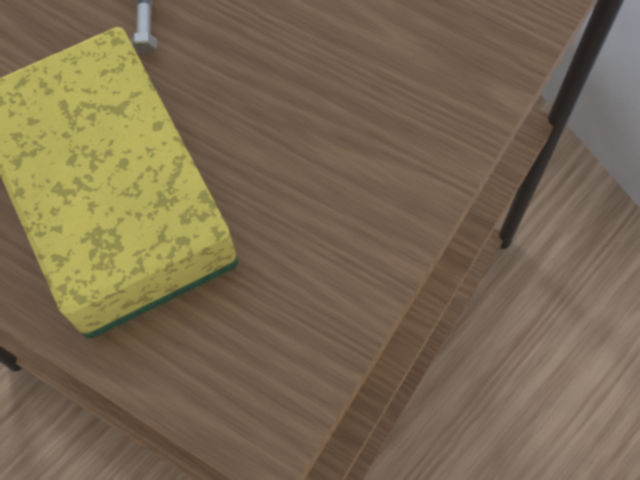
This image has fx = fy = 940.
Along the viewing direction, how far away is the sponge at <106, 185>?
326 mm
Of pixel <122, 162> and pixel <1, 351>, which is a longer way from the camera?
Pixel <1, 351>
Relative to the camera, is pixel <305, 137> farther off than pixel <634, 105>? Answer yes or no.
No
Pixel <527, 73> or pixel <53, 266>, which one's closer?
Pixel <53, 266>
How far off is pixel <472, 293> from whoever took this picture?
774 mm
